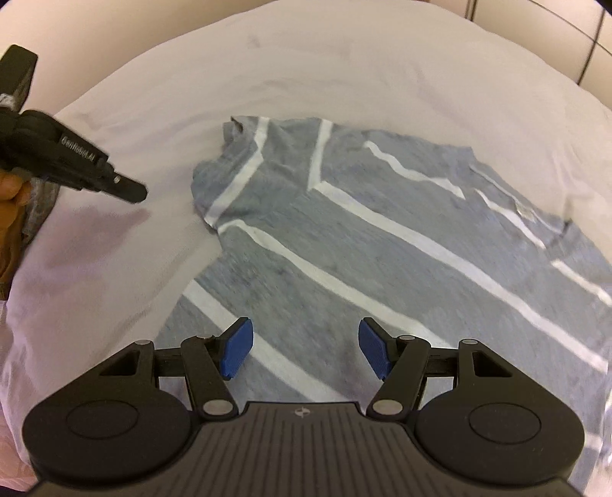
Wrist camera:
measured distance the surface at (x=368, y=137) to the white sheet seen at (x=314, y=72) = 16.0 centimetres
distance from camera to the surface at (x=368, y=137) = 30.3 centimetres
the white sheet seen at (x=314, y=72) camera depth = 35.9 centimetres
